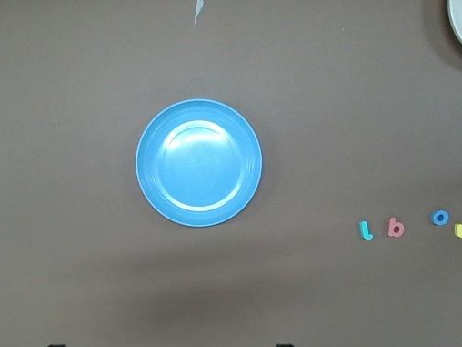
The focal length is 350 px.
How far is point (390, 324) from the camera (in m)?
0.608
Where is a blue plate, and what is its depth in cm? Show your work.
Location: (198, 159)
Endpoints: (198, 99), (198, 226)
Span in the image = 226 - 99 = 127 px
Physical span ≈ 19.6 cm
Distance = focal length × physical span / span in the image = 350 × 19.6 / 127 = 54.0 cm
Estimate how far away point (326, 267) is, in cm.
59.5
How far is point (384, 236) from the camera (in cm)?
58.6
